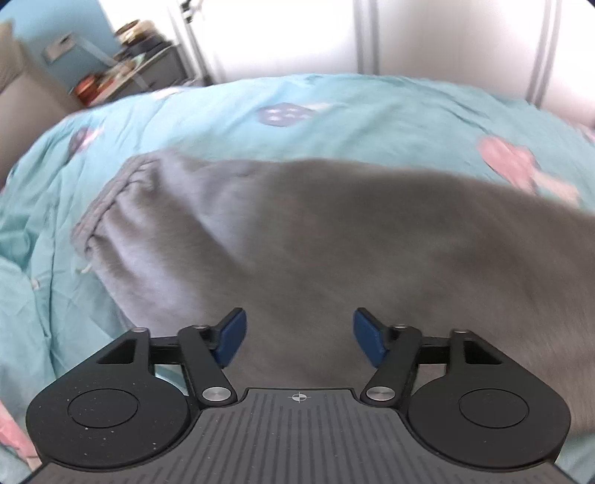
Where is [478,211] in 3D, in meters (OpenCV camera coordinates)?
(0.153, -0.031, 0.201)

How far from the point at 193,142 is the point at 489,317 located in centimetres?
44.1

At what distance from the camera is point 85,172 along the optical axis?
418 millimetres

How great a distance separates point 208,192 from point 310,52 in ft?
4.402

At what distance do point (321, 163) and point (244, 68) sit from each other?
4.956 ft

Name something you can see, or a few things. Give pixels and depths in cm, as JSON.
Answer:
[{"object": "grey pants", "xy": [335, 238], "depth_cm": 21.7}, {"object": "turquoise bedspread", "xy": [372, 112], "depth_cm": 37.1}]

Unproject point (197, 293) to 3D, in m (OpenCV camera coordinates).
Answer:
(-0.083, 0.038, 0.215)

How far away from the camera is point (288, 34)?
1.131 meters

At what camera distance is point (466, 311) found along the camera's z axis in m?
0.170

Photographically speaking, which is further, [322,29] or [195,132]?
[322,29]

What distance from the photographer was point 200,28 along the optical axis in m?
1.161

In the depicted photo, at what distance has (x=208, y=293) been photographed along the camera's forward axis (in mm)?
214

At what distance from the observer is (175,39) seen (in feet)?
4.008

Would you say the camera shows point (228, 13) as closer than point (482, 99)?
No

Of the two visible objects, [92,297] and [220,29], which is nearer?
[92,297]

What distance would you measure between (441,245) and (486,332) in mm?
75

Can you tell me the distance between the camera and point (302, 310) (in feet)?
0.648

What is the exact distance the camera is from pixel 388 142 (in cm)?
32.3
